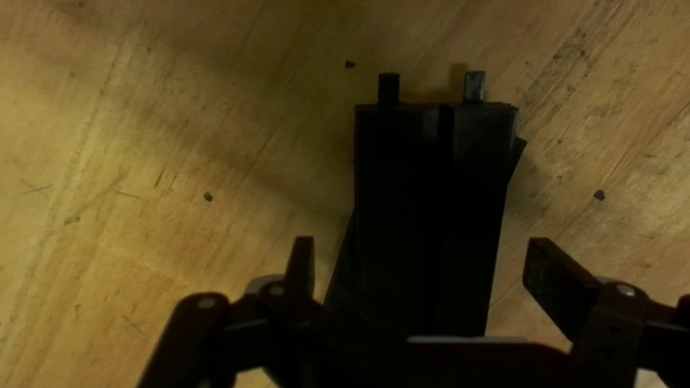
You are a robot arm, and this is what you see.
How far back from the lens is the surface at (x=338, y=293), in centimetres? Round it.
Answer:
22
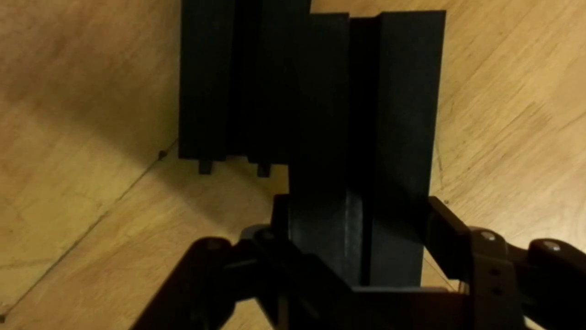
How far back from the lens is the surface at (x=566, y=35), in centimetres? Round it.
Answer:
22
